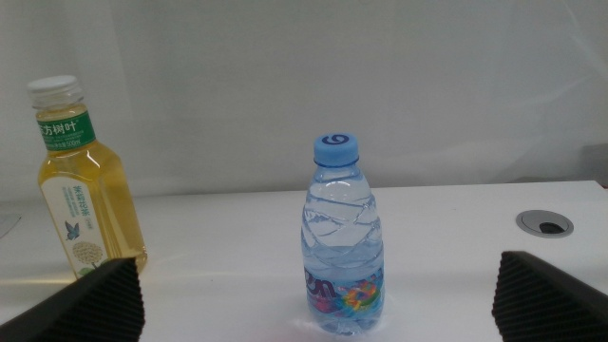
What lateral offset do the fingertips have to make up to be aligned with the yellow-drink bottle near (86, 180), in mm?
Left: 196 millimetres.
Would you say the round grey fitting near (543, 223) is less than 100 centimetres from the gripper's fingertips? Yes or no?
Yes.
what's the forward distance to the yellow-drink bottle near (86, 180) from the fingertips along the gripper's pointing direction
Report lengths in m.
0.248 metres.
